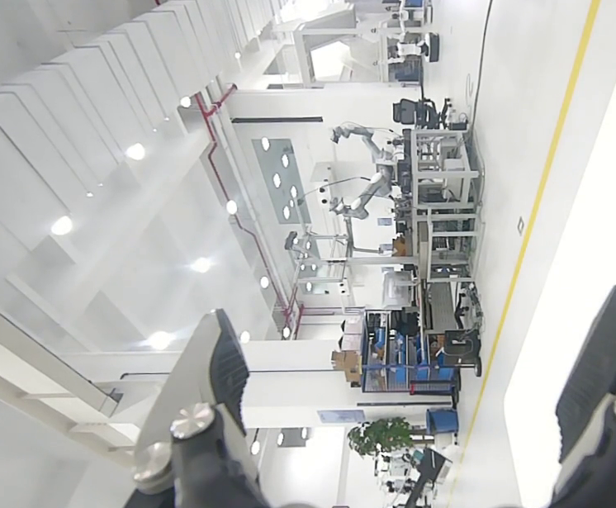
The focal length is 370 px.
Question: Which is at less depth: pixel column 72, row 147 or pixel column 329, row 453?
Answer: Closer: pixel column 72, row 147

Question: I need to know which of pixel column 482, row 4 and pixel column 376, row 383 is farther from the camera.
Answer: Pixel column 376, row 383 is the farther one.

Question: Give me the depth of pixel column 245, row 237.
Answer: 7.48 metres, roughly.

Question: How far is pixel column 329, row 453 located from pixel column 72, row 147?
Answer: approx 6.29 metres

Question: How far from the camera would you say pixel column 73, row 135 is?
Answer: Its depth is about 3.95 metres.

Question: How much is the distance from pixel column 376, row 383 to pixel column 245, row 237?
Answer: Just about 3.68 metres.

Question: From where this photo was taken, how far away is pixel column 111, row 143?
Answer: Depth: 4.26 metres.

